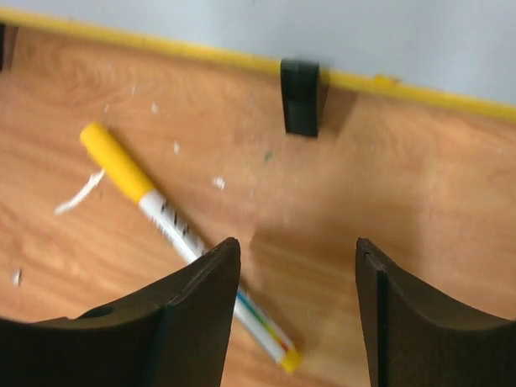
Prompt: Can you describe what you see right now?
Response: My black gripper fingers are over a light brown surface with a white and yellow marker on it, and a pale panel with a yellow edge is at the top.

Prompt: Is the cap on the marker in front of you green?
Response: No, it's yellow.

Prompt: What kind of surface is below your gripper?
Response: A brown, wood-like surface.

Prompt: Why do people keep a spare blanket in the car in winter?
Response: To stay warm if they get stranded.

Prompt: need to line the fingers up with the marker at <148, 198>, which way, left or right?
Response: left

